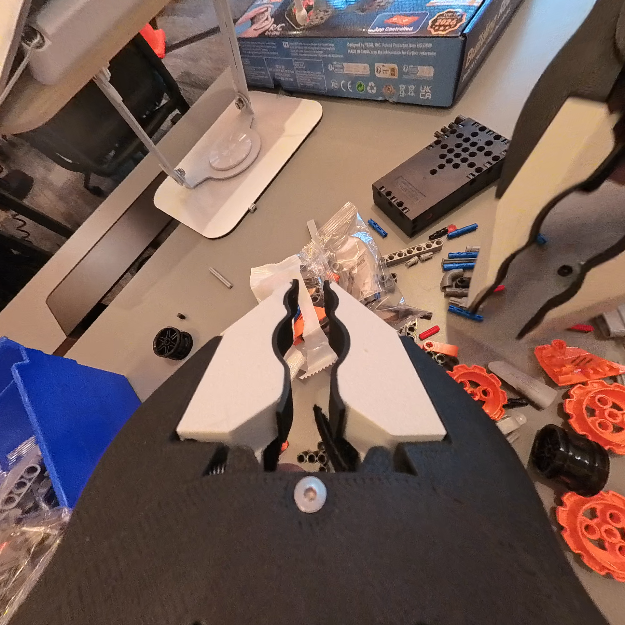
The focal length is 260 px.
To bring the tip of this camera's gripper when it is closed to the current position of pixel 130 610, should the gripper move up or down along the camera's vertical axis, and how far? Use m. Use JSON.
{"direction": "down", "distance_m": 0.058}

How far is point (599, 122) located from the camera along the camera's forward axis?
0.331 ft

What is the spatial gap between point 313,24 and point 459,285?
337 millimetres

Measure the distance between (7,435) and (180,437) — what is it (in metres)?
0.30

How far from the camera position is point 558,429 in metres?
0.15

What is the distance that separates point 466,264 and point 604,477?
14.7cm

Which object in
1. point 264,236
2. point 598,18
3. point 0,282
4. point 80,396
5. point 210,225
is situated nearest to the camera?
point 598,18

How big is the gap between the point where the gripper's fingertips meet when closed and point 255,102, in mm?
374

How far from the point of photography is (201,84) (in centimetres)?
195.1

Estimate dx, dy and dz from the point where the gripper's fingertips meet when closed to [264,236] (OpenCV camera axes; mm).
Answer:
(-53, -68, 138)

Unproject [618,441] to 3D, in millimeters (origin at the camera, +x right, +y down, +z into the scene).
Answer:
(173, 73, 148)

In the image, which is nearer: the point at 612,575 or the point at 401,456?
the point at 401,456

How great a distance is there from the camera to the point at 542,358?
0.569 feet

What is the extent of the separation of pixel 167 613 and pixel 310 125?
1.308 ft

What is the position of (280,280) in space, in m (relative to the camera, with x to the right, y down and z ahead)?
(-0.026, -0.027, 0.217)

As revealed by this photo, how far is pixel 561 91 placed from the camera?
4.14 inches

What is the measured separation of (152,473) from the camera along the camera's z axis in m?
0.06

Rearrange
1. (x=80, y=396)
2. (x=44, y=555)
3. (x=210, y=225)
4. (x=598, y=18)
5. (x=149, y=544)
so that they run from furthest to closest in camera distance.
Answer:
(x=210, y=225)
(x=80, y=396)
(x=44, y=555)
(x=598, y=18)
(x=149, y=544)

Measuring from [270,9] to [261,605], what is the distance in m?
0.53

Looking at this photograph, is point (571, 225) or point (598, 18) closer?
point (598, 18)

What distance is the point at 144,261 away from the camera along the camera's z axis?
1.168 ft

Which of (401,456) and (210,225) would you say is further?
(210,225)

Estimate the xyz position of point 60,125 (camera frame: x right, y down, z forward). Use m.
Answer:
(-0.837, -0.622, 0.872)

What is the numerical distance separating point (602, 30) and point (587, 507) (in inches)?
8.81

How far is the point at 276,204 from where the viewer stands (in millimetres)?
302

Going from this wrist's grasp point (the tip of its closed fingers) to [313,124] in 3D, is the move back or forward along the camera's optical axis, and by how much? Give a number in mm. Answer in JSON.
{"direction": "forward", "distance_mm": 173}

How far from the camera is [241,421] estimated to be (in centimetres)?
6.6
